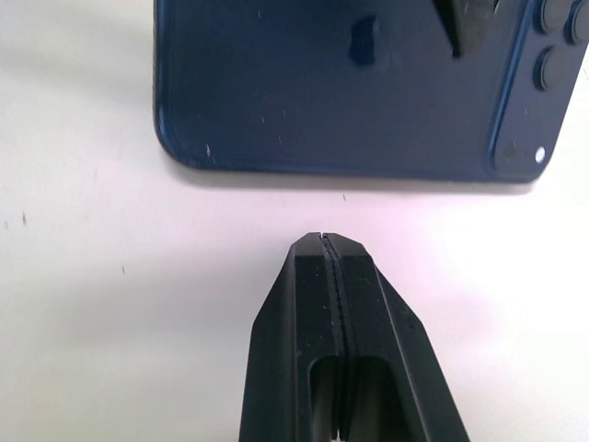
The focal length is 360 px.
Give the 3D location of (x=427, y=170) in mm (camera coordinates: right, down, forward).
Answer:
(50, -18, 131)

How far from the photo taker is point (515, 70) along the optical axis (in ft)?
0.474

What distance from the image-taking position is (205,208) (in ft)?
0.357

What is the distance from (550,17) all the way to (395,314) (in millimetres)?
150

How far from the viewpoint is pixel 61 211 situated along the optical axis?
0.317ft

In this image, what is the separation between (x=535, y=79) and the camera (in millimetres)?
149

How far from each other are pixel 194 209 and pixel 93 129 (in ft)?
0.112

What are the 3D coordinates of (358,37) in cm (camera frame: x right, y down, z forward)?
(2.0, -5.5, 10.8)

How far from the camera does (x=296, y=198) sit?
11.2 cm

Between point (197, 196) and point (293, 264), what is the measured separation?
4.7cm

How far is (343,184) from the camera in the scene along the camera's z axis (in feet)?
0.390

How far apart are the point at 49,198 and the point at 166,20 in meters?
0.055

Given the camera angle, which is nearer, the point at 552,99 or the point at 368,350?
the point at 368,350

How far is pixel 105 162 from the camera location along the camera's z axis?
9.9 cm

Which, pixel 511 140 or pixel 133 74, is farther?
pixel 511 140

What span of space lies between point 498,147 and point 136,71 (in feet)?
0.448

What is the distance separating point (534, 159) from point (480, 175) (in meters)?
0.034

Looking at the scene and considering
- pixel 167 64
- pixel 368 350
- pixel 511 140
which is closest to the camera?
pixel 368 350

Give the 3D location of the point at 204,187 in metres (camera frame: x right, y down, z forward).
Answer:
(-0.025, -0.010, 0.108)

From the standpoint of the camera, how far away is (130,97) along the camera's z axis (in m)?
0.099

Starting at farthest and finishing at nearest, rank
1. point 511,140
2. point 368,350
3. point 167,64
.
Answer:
point 511,140 > point 167,64 > point 368,350

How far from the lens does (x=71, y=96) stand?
9.3cm

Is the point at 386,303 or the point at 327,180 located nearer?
the point at 386,303
